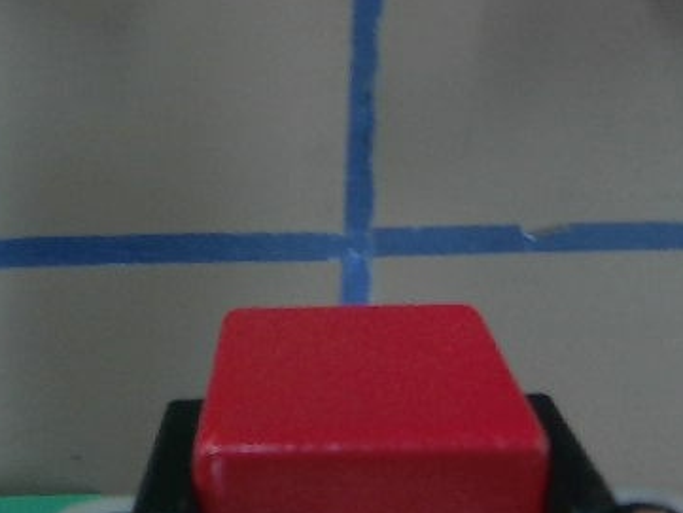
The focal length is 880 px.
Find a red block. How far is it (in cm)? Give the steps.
Location: (371, 447)
Endpoints: (197, 442), (545, 442)
Size in pixels = 545 - 197 = 348 px
Real size ≈ 5.0 cm
Distance = focal length × real size / size in pixels = 880 × 5.0 / 348 = 12.6 cm
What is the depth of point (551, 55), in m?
0.289
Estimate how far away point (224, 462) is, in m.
0.124
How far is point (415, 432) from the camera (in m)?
0.128
